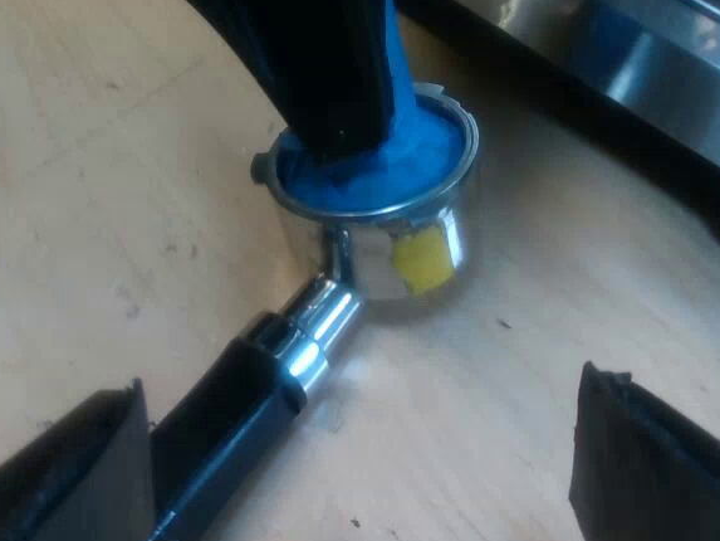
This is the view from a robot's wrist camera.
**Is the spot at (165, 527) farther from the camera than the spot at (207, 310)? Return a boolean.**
false

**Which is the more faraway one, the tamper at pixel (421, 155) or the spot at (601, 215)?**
spot at (601, 215)

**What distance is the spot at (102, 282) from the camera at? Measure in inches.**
9.2

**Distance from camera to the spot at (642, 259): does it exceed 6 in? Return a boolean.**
true

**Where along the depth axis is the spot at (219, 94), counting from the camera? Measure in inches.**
10.9

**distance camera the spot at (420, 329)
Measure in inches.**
9.1

